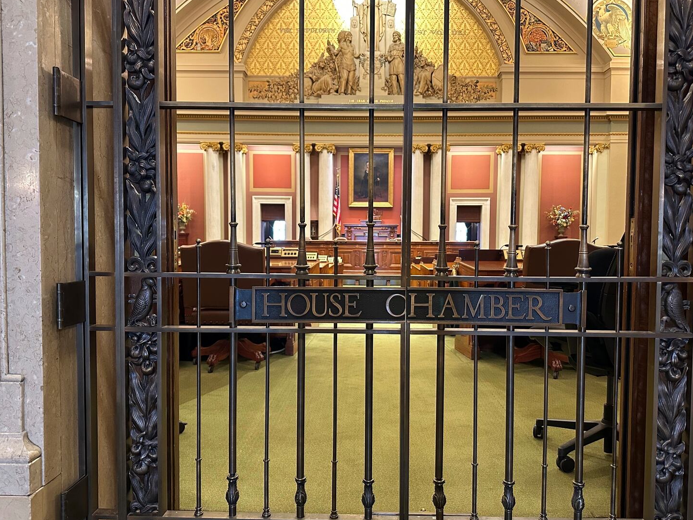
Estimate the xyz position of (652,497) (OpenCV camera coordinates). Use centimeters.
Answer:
(120, 93, 179)

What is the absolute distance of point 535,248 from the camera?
385 cm

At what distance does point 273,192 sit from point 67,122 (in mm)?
11675

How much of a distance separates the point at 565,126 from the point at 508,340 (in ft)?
37.2

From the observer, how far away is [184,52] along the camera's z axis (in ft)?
39.6

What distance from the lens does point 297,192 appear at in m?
13.1

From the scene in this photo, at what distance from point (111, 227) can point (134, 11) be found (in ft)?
2.78

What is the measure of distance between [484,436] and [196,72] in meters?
11.8

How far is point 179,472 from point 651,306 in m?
2.51

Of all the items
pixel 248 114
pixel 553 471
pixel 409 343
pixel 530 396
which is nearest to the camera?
pixel 409 343

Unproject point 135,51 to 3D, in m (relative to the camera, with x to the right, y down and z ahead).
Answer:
(-0.80, -0.79, 1.82)

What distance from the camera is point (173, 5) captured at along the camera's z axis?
212 cm

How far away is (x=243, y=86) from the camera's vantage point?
496 inches

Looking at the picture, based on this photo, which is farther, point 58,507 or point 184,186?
point 184,186

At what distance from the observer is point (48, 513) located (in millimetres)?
1651

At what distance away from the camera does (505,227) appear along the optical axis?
12.8 meters

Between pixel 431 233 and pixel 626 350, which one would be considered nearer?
pixel 626 350

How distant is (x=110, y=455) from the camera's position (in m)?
2.00

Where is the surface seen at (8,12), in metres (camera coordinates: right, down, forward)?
(-1.12, -0.82, 1.59)

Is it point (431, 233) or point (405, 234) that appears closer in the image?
point (405, 234)

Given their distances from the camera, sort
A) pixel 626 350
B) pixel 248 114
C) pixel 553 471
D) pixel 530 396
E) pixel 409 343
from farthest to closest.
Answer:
pixel 248 114, pixel 530 396, pixel 553 471, pixel 626 350, pixel 409 343

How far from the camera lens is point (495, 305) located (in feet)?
5.79

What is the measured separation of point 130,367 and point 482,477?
1.88 metres
